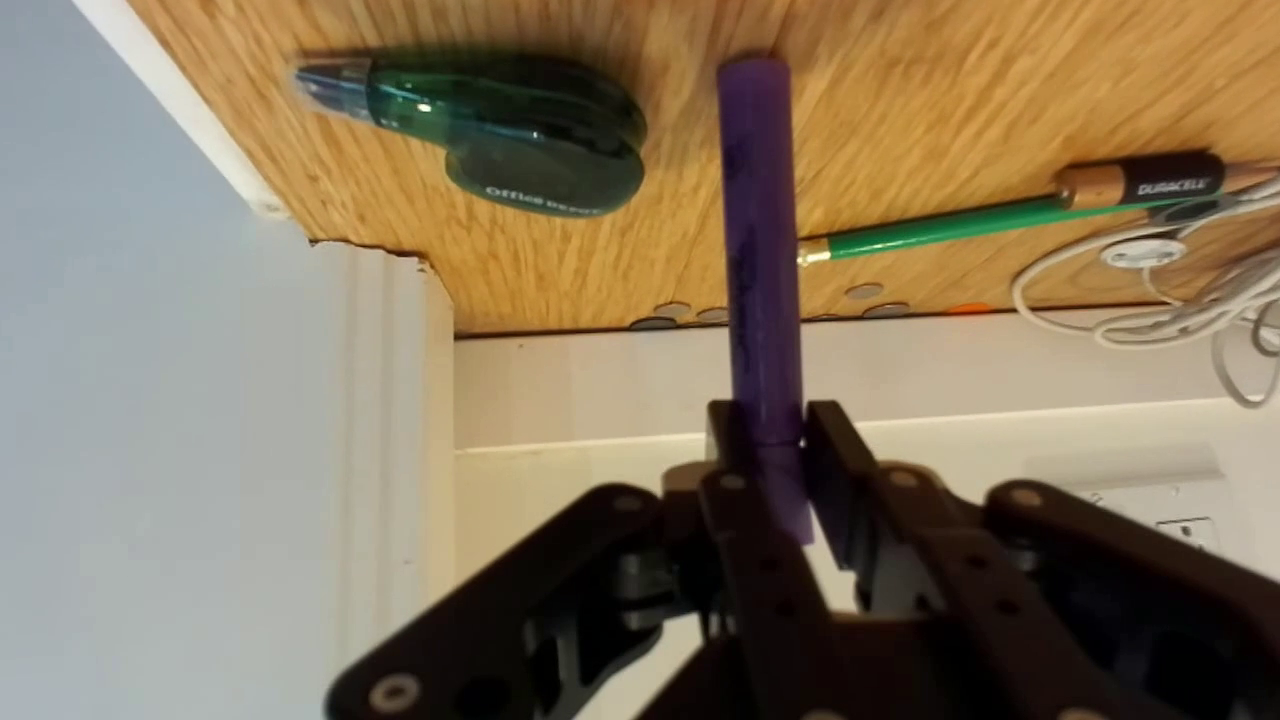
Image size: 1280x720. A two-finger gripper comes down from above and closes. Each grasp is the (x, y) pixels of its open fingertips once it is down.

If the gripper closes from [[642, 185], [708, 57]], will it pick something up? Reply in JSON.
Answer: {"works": false, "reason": "slips"}

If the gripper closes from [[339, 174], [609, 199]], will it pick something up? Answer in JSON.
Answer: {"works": false, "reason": "misses"}

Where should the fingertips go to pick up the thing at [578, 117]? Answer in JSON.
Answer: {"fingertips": [[464, 196], [638, 18]]}

